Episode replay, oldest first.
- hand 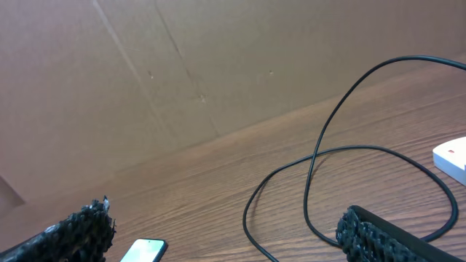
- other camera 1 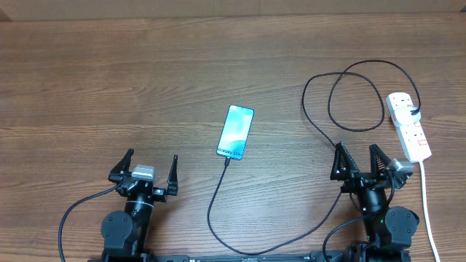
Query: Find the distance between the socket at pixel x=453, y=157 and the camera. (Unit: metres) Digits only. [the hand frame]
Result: 0.266
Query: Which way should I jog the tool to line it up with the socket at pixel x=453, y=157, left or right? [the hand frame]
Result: right
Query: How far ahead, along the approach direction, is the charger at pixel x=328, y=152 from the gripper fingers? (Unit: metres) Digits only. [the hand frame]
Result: 0.286
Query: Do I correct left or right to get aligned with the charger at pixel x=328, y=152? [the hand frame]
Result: right
